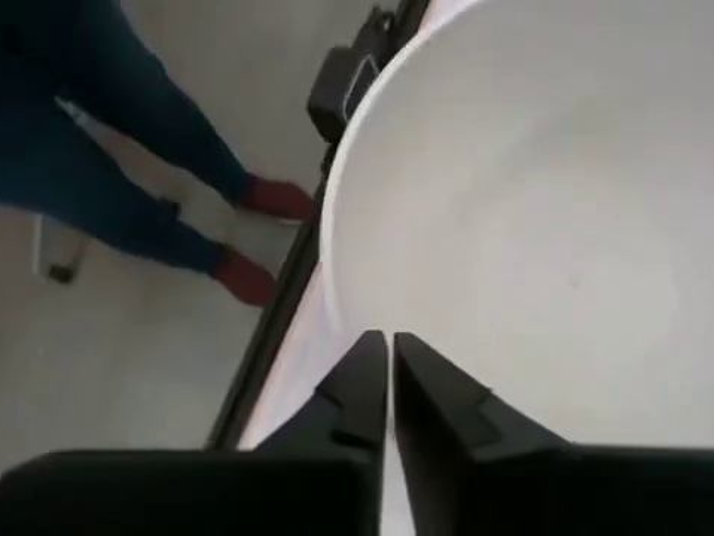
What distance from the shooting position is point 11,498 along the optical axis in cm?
3.4

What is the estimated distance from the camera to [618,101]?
165 mm

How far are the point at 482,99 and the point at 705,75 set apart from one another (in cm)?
6.8

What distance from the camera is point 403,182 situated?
0.514 feet

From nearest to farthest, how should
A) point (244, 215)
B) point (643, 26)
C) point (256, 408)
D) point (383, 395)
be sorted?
point (383, 395)
point (643, 26)
point (256, 408)
point (244, 215)

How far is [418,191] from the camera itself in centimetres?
16.2

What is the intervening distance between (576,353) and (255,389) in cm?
21.4

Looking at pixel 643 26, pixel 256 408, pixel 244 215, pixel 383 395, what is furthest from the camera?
pixel 244 215

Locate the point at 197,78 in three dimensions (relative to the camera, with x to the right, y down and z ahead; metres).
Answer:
(-0.538, -0.637, 1.591)

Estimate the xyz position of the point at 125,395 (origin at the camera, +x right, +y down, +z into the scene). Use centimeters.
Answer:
(-64.4, 35.4, 130.7)

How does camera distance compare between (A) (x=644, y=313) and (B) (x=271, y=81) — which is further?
(B) (x=271, y=81)

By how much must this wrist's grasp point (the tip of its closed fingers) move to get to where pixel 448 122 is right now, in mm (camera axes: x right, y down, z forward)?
(23, -67, 50)

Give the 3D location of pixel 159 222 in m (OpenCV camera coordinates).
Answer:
(-0.420, -0.097, 1.007)

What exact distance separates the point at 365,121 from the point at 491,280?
7.1 cm

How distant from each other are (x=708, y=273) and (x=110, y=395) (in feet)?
4.783

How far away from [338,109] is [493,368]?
0.196 meters

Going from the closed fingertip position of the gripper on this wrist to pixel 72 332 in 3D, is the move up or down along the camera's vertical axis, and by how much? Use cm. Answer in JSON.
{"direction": "down", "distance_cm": 17.9}

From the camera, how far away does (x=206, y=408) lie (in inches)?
48.32

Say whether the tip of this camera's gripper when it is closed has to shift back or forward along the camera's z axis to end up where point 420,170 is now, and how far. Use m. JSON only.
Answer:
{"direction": "forward", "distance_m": 0.051}

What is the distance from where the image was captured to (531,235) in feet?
0.562

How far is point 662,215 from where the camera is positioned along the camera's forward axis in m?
0.169

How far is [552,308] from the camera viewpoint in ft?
0.546

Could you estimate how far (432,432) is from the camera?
7.1 centimetres

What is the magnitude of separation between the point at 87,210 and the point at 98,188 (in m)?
0.046

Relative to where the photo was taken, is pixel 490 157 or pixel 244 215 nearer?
pixel 490 157

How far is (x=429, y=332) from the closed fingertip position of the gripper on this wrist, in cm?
4.8

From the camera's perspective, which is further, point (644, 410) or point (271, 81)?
point (271, 81)
